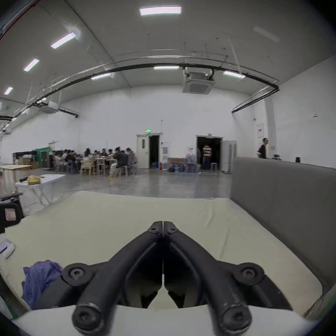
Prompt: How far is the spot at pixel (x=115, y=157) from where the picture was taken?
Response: ~4.70 m

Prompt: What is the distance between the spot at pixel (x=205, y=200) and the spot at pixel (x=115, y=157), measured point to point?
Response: ~4.25 m

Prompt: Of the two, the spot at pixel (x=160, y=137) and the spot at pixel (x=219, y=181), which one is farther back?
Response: the spot at pixel (x=160, y=137)

